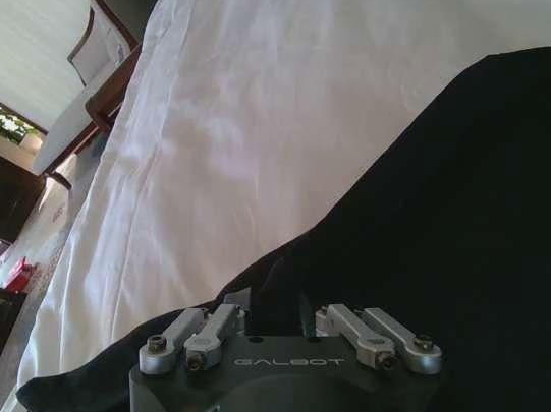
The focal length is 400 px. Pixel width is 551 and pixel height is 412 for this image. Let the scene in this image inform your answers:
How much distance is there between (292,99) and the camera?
0.383 metres

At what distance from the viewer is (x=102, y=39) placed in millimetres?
3165

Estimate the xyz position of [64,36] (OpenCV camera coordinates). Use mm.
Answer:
(-1770, -1431, 3257)

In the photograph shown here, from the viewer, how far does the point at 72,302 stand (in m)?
0.494

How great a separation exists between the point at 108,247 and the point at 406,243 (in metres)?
0.396

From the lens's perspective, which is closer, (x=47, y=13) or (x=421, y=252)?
(x=421, y=252)

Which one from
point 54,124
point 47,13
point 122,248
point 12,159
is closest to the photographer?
point 122,248

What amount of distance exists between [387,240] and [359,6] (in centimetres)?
26.6

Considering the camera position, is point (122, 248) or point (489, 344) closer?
point (489, 344)

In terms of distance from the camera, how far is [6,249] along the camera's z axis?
413.9 centimetres

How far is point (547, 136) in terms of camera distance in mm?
203

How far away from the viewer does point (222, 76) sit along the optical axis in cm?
53.8

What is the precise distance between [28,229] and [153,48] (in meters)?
3.721

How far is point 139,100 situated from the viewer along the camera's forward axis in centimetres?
80.9

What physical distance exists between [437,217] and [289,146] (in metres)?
0.164

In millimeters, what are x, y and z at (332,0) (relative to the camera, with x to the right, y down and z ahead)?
(60, -217, 424)

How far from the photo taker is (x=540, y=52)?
21.3cm

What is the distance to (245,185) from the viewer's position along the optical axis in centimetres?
36.5

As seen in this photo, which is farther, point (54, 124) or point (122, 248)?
point (54, 124)

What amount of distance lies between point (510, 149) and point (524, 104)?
0.025 m

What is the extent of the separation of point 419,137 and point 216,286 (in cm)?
18.9

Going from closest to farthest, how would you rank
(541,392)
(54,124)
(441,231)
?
(541,392)
(441,231)
(54,124)

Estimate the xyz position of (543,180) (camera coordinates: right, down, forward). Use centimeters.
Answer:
(12.8, -1.2, 19.6)
